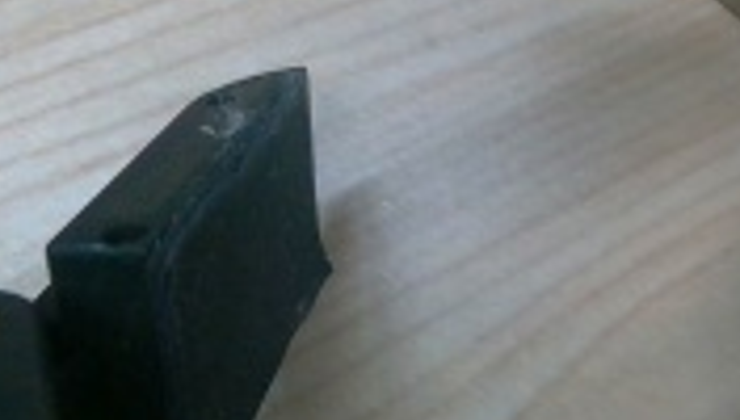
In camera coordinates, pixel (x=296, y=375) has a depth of 10.6 centimeters.
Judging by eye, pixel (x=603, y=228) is 10.6 centimeters from the camera.
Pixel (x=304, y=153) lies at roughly 9.1 centimeters from the camera.
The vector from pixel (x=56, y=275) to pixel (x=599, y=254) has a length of 6.0 centimeters.
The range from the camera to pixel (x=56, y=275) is 6.8 centimeters.
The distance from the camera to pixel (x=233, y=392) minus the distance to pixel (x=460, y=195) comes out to -3.3 centimeters.
